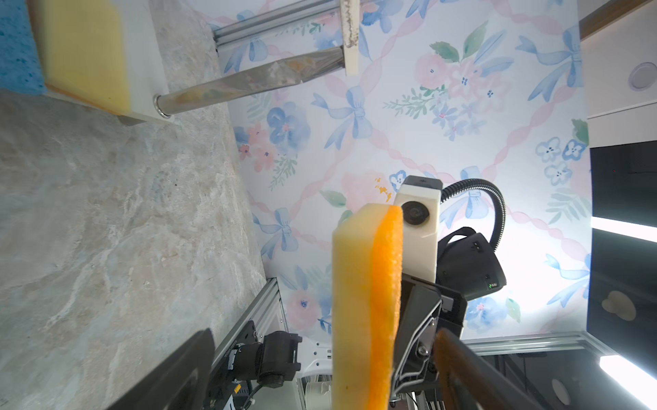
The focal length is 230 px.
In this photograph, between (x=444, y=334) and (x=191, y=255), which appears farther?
(x=191, y=255)

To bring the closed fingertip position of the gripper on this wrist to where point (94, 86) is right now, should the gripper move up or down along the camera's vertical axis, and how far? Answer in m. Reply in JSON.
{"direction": "up", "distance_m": 0.166}

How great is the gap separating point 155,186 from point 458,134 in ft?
2.400

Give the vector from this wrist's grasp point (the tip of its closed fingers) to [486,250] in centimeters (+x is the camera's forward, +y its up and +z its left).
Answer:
(13.8, 1.3, -16.7)

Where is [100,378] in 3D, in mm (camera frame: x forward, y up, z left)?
(266, -183, 259)

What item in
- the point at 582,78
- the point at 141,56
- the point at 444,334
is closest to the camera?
the point at 444,334

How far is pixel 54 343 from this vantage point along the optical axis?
233 millimetres

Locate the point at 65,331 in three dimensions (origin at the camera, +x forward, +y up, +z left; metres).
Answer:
(0.243, -0.119, 0.274)

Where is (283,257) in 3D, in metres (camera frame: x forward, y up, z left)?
(0.787, -0.149, 0.135)

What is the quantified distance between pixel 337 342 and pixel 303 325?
0.810m

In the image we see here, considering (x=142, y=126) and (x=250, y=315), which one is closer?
(x=142, y=126)

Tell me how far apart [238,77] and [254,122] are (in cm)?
44.6

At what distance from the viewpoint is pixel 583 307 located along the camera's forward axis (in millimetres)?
663

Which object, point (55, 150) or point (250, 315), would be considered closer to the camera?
point (55, 150)

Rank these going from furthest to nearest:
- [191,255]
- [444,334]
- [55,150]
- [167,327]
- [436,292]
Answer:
[191,255] → [167,327] → [55,150] → [436,292] → [444,334]

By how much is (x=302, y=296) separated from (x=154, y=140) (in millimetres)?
604

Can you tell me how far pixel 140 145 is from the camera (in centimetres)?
36.4

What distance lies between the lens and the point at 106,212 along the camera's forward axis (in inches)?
11.87

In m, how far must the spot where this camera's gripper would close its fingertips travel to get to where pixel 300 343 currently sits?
0.464

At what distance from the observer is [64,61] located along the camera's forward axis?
205mm

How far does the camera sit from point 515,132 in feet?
2.051

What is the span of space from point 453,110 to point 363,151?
26.7cm

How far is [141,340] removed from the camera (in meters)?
0.319

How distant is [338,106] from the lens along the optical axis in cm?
69.4

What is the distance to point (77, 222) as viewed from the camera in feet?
0.878

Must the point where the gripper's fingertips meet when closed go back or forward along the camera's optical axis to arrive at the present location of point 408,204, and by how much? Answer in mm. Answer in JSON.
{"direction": "forward", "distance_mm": 87}

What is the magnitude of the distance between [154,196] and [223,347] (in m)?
0.314
